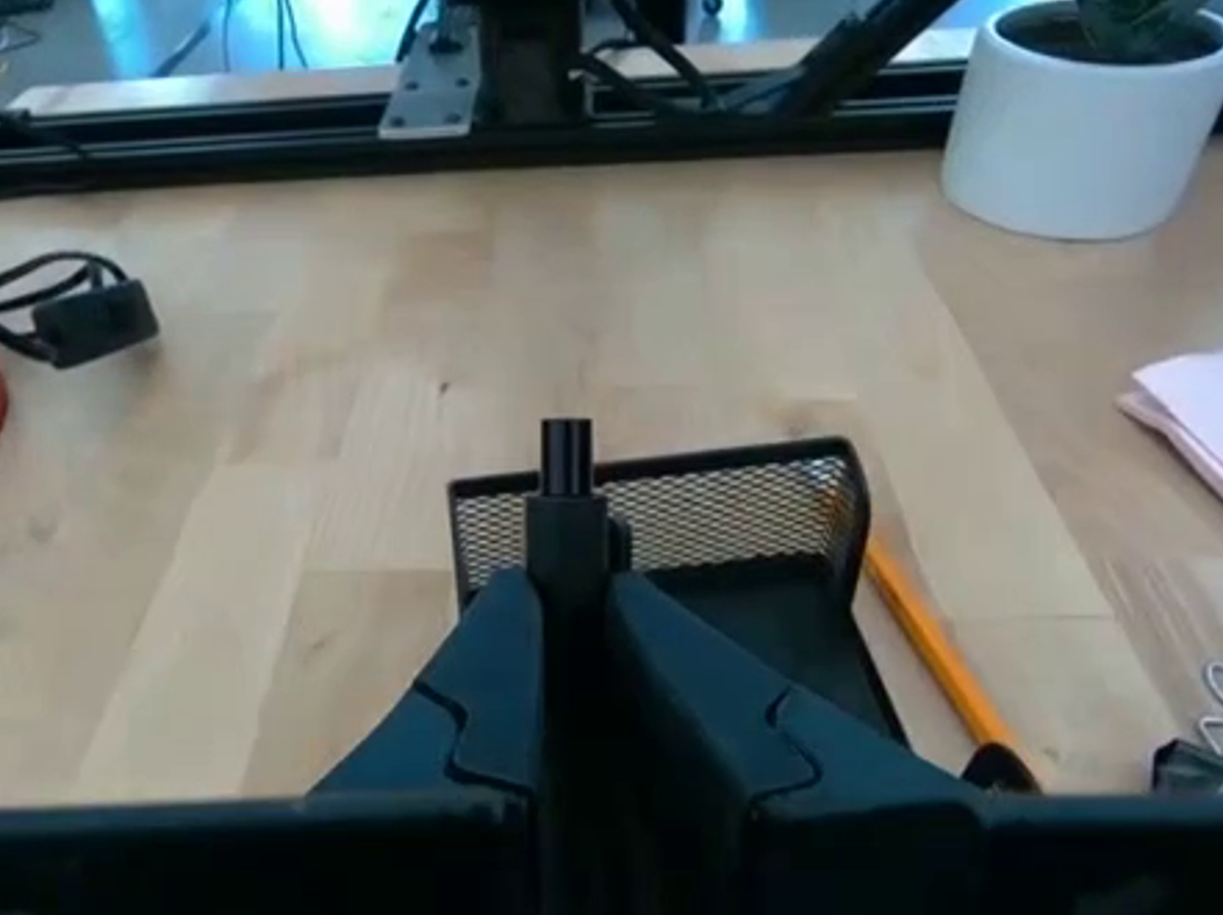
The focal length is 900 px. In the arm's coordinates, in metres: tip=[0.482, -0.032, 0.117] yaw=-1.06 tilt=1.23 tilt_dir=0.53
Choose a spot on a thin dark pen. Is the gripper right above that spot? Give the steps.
Thin dark pen: at (561, 461)
Going straight down, the gripper lands at: (570, 604)
Gap right in the image ~ 0.000 m
Gap up in the image ~ 0.009 m
Image right, in the arm's axes = (cos(yaw), sin(yaw)) = (cos(-1.06), sin(-1.06)) = (0.489, -0.872)
Image up, in the arm's axes = (-sin(yaw), cos(yaw)) = (0.872, 0.489)
Move = gap right * image right + gap up * image up = 0.000 * (0.489, -0.872) + 0.009 * (0.872, 0.489) = (0.008, 0.004) m
Goal = tip + move = (0.482, -0.032) + (0.008, 0.004) = (0.490, -0.028) m
Distance to move = sqrt(0.008**2 + 0.004**2) = 0.009 m
Lined up (within 0.02 m)? 0.009 < 0.02, so yes
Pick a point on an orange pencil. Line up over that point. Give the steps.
Orange pencil: at (927, 641)
Going straight down, the gripper lands at: (570, 604)
Gap right in the image ~ 0.100 m
Gap up in the image ~ 0.078 m, after correcting for the viewing angle (in raw pixels, the point is below the landing spot)
Image right, in the arm's axes = (cos(yaw), sin(yaw)) = (cos(-1.06), sin(-1.06)) = (0.489, -0.872)
Image up, in the arm's axes = (-sin(yaw), cos(yaw)) = (0.872, 0.489)
Move = gap right * image right + gap up * image up = 0.100 * (0.489, -0.872) + 0.078 * (0.872, 0.489) = (0.117, -0.049) m
Goal = tip + move = (0.482, -0.032) + (0.117, -0.049) = (0.599, -0.081) m
Distance to move = sqrt(0.117**2 + (-0.049)**2) = 0.127 m
Lined up before moving (within 0.02 m)? 0.127 >= 0.02, so no
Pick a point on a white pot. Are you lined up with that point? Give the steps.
White pot: at (1094, 106)
Going straight down, the gripper lands at: (570, 604)
Gap right in the image ~ 0.225 m
Gap up in the image ~ 0.283 m
Image right, in the arm's axes = (cos(yaw), sin(yaw)) = (cos(-1.06), sin(-1.06)) = (0.489, -0.872)
Image up, in the arm's axes = (-sin(yaw), cos(yaw)) = (0.872, 0.489)
Move = gap right * image right + gap up * image up = 0.225 * (0.489, -0.872) + 0.283 * (0.872, 0.489) = (0.357, -0.058) m
Goal = tip + move = (0.482, -0.032) + (0.357, -0.058) = (0.839, -0.090) m
Distance to move = sqrt(0.357**2 + (-0.058)**2) = 0.362 m
Lined up (within 0.02 m)? 0.362 >= 0.02, so no
